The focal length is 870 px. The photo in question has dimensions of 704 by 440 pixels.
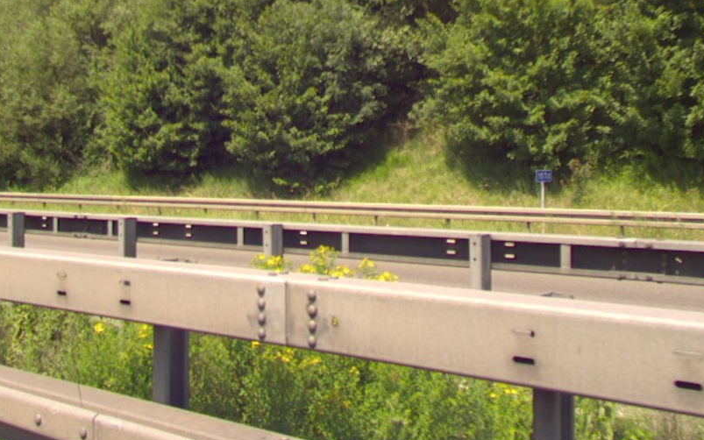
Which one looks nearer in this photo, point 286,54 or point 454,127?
point 454,127

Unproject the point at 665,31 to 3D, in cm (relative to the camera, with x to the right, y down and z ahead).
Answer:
(758, -450, 2226)

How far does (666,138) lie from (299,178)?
11998 millimetres

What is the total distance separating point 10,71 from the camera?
3563cm

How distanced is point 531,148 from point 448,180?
10.9 feet

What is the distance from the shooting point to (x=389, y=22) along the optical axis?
1183 inches

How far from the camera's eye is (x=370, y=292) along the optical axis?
11.1 meters

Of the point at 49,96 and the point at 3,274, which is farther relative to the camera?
the point at 49,96

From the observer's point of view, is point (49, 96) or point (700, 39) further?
point (49, 96)

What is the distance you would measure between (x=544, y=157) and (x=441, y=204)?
3158 millimetres

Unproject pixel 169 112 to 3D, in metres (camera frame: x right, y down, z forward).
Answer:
(-6.90, -3.93, 32.24)

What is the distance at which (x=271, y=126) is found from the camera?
93.3 feet

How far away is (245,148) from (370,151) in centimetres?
457

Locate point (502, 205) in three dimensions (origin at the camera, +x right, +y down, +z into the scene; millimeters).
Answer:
(4033, -418, 24695)

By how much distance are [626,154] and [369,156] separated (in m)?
8.68

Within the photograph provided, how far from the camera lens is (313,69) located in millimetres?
28362

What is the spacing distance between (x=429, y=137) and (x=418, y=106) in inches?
41.6

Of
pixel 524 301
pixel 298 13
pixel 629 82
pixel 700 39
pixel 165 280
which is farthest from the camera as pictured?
pixel 298 13

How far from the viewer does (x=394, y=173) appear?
28.8 m

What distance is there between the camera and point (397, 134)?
31189 millimetres

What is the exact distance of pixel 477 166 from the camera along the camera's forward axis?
27325 millimetres

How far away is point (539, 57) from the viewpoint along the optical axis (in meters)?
25.5

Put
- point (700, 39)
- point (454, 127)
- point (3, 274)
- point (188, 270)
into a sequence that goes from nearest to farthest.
1. point (3, 274)
2. point (188, 270)
3. point (700, 39)
4. point (454, 127)
